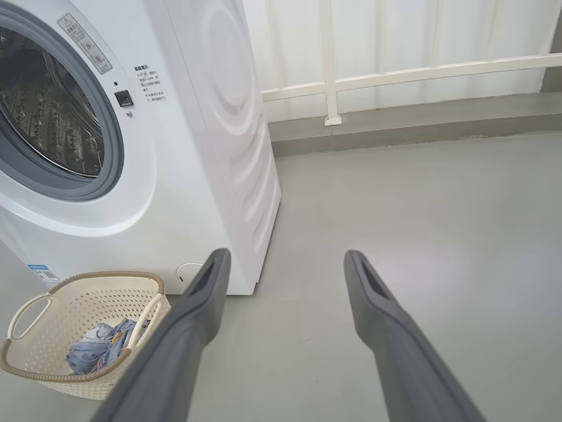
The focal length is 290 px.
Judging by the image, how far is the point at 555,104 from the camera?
3.306 ft

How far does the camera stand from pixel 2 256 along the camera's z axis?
1021 mm

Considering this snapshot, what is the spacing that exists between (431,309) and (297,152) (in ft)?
2.69

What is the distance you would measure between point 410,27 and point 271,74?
0.54 meters

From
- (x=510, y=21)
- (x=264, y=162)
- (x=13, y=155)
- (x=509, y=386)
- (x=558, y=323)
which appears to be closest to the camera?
(x=509, y=386)

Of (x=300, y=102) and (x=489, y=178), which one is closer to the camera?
(x=489, y=178)

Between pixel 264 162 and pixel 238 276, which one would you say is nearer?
pixel 238 276

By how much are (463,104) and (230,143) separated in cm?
107.5

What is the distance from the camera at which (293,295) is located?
2.079ft

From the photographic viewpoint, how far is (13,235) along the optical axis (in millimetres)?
630

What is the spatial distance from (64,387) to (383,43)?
1314 millimetres

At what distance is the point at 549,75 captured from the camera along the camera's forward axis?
106.1 cm

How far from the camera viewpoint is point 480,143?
101.5 centimetres

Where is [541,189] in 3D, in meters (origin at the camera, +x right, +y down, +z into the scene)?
(0.693, -0.058, 0.755)

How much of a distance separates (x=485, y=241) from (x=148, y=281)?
734mm

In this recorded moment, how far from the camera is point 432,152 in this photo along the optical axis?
40.40 inches

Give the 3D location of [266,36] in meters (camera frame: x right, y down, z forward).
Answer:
(-0.055, -0.678, 1.116)

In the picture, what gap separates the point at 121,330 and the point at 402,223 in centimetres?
69.3

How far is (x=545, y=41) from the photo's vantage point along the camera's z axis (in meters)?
0.94

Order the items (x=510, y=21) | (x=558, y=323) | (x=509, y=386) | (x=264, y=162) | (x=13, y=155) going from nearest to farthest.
(x=509, y=386) → (x=558, y=323) → (x=13, y=155) → (x=264, y=162) → (x=510, y=21)

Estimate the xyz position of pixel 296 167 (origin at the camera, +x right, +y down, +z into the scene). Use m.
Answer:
(0.061, -0.169, 1.133)

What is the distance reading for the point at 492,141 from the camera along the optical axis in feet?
3.31

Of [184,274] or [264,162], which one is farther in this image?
[264,162]
